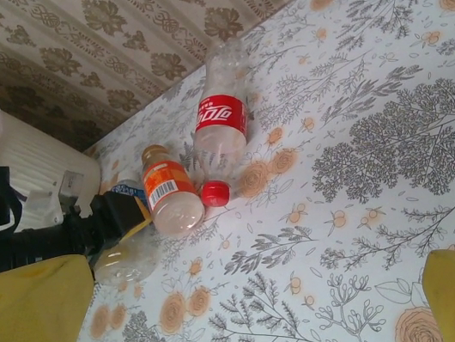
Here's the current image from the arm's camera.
Would the claim that the red-labelled bottle @ 221,128 is smaller than the red cap @ 215,194 be incorrect for the real objects?
A: no
B: yes
B
Should the robot plan a narrower path for the red-labelled bottle @ 221,128 than for the red cap @ 215,194?
A: no
B: yes
A
